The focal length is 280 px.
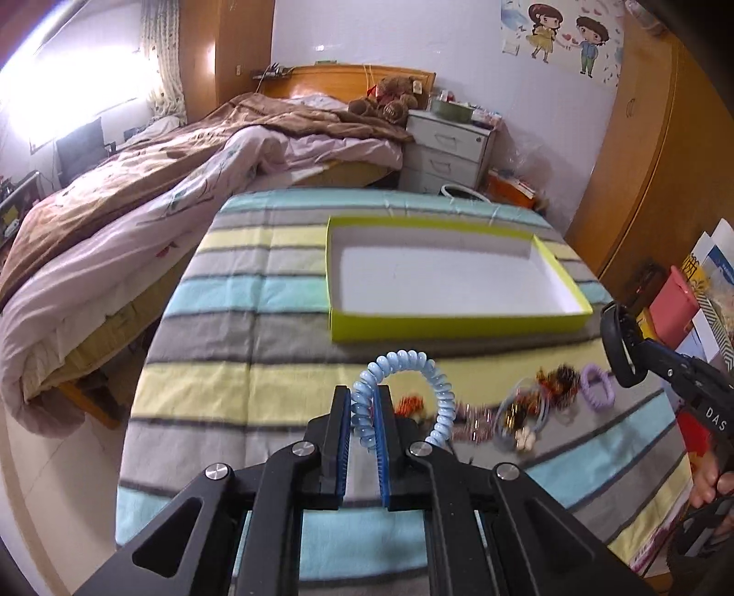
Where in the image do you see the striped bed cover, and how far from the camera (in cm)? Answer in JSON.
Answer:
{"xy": [220, 330], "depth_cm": 21.2}

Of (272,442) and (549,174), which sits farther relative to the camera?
(549,174)

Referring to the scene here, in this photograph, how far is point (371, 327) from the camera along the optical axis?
0.690 ft

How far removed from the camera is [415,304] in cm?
25.8

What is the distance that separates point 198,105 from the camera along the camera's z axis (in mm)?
1559

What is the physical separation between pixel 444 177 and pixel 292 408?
53.28 inches

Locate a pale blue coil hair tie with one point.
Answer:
(404, 366)

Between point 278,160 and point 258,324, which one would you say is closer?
point 258,324

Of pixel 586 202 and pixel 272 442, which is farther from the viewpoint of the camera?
pixel 586 202

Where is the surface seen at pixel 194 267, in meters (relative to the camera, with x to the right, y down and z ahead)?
(-0.187, -0.060, 0.268)

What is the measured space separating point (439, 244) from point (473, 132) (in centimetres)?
106.4

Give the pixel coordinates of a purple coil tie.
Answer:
(596, 385)

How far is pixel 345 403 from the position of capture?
10.6 centimetres

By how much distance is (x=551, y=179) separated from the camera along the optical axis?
123.9 cm

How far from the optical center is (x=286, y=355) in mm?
207

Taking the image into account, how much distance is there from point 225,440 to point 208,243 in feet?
0.812

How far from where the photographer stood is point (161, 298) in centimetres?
54.1

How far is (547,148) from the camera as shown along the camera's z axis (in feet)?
3.719

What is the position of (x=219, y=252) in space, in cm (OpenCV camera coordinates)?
(-16.6, -7.9, 28.7)

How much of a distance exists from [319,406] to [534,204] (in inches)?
65.90
